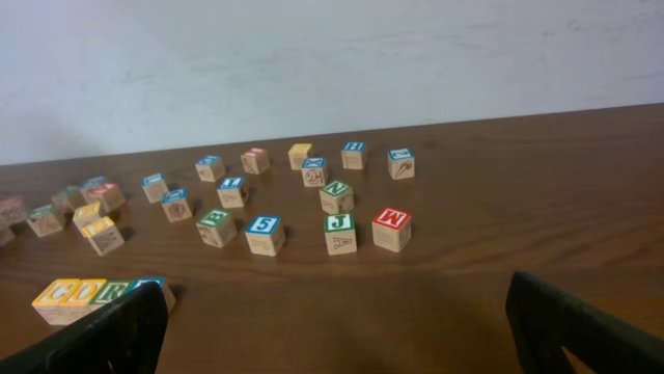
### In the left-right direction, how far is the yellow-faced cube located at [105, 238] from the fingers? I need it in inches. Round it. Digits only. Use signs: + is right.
-11

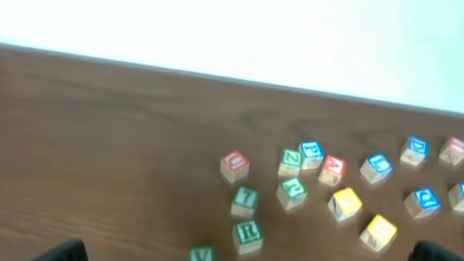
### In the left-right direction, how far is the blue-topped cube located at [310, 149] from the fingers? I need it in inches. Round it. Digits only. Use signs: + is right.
+4

